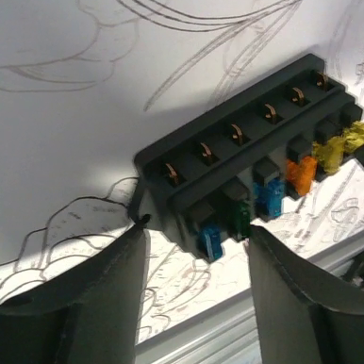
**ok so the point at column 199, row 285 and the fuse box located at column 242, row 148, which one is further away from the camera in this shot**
the point at column 199, row 285

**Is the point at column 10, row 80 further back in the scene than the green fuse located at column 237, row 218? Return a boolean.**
false

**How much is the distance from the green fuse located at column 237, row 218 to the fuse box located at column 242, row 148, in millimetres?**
26 millimetres

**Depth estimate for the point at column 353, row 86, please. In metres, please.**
0.197 metres

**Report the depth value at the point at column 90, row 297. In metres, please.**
0.077 metres

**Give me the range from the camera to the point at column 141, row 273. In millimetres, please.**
139 millimetres

